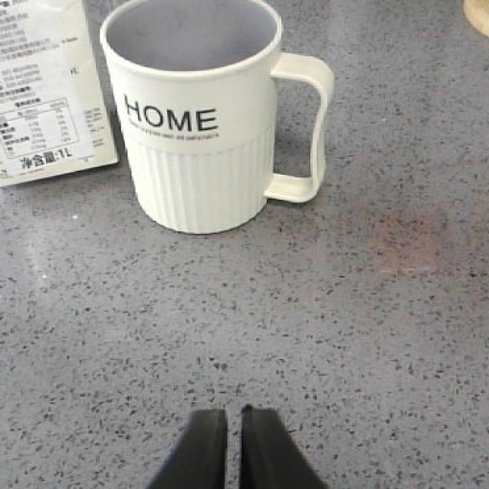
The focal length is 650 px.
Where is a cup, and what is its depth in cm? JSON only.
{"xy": [172, 51], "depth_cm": 34.3}
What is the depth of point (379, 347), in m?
0.296
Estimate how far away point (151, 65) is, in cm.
33.7
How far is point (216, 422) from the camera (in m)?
0.107
